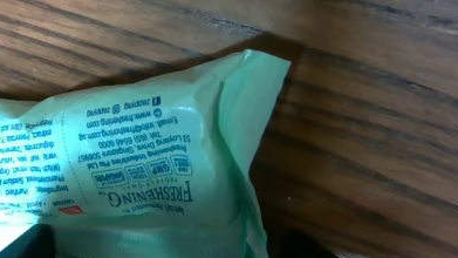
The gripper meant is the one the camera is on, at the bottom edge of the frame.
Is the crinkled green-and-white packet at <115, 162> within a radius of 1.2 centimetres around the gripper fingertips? No
